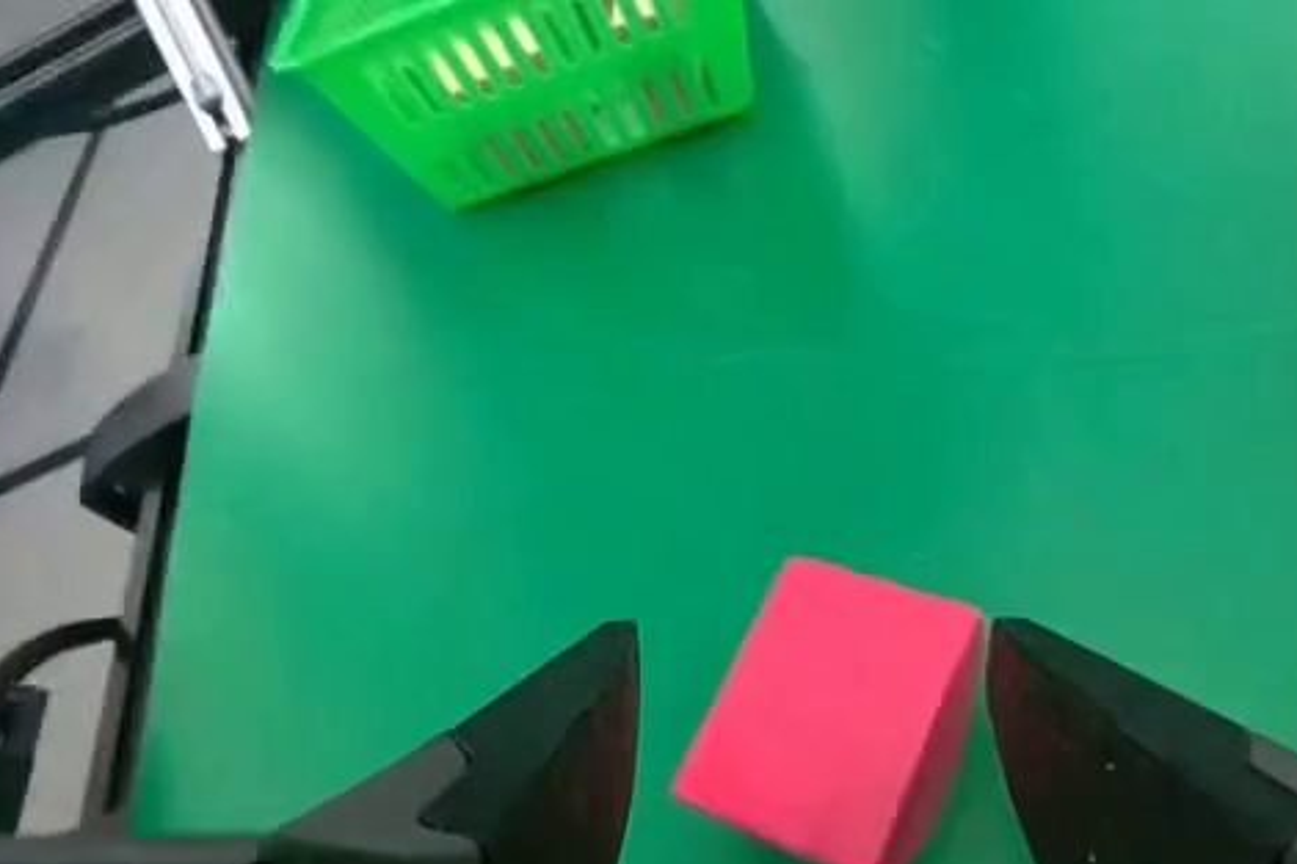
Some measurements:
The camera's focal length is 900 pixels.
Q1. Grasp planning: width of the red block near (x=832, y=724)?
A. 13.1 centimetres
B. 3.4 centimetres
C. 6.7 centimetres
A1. B. 3.4 centimetres

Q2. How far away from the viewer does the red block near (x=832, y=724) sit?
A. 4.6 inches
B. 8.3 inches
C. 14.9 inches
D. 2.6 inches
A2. A. 4.6 inches

